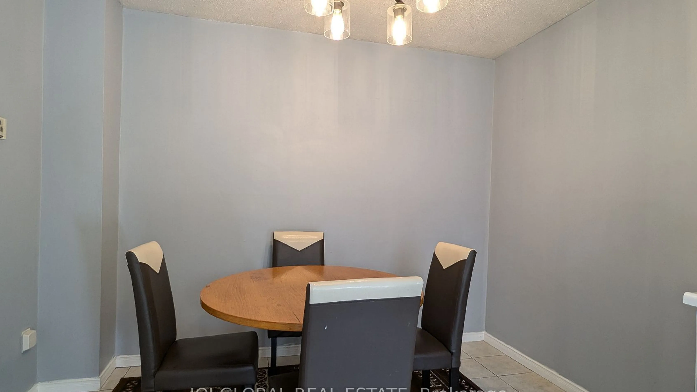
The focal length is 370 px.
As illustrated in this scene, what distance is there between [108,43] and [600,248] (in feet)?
10.8

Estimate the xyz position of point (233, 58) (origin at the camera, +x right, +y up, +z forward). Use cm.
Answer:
(-86, 102, 280)

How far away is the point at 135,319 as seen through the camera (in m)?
2.66

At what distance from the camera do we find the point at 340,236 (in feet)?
9.86

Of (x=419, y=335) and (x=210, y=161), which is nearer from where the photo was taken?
(x=419, y=335)

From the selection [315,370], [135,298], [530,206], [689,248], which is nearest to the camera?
[315,370]

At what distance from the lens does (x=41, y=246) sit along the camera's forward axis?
2.20m

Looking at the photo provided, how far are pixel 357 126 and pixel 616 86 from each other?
1.73 meters

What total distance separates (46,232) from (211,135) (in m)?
1.16

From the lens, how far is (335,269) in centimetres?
231

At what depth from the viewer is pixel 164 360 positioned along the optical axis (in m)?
1.61

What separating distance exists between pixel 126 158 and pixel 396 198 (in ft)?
6.70

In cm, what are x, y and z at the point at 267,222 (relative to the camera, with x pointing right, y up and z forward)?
(-62, -20, 285)

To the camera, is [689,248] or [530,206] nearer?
[689,248]

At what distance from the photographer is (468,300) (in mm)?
3353

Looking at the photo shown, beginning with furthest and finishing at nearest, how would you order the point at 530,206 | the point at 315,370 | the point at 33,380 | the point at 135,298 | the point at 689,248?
the point at 530,206, the point at 33,380, the point at 689,248, the point at 135,298, the point at 315,370

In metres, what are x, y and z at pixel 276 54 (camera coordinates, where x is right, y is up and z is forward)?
(-0.55, 1.09, 2.88)

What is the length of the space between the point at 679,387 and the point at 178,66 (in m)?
3.51

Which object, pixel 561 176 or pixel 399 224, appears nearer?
pixel 561 176

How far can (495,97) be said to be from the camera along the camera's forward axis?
131 inches

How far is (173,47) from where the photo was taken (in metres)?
2.69

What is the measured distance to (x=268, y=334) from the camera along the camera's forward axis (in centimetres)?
242

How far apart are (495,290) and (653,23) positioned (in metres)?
2.15
